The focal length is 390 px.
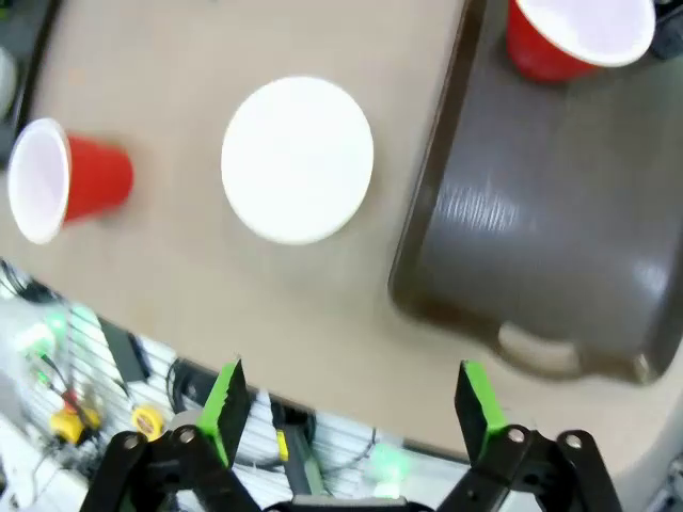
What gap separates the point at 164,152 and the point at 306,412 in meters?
0.375

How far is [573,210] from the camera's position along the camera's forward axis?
0.916ft

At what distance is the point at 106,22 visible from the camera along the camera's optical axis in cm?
31.2

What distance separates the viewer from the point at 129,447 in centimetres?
8.5

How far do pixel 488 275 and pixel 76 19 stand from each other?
53.8cm

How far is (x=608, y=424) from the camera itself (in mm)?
308

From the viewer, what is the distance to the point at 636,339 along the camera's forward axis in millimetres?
288

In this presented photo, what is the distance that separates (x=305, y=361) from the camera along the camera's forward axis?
0.347m

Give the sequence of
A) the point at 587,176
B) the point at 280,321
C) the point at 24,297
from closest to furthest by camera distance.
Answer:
1. the point at 587,176
2. the point at 280,321
3. the point at 24,297

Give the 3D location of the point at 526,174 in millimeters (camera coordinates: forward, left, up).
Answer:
(281, -143, 72)

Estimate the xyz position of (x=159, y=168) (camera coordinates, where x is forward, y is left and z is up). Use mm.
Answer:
(335, 180, 93)

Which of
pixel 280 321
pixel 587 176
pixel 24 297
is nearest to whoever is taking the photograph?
pixel 587 176

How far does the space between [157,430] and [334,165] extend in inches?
21.77

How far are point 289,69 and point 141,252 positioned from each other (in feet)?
0.752

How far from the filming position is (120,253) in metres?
0.363

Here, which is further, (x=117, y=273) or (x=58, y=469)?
(x=58, y=469)

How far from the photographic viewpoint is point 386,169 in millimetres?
303

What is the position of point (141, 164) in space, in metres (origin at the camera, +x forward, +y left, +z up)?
(0.338, 0.203, 0.098)

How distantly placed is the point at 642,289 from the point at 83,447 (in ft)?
3.007

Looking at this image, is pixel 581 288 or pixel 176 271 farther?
pixel 176 271

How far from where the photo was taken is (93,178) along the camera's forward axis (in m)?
0.272

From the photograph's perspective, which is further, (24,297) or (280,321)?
(24,297)

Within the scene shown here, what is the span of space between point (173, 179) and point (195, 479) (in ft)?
1.034
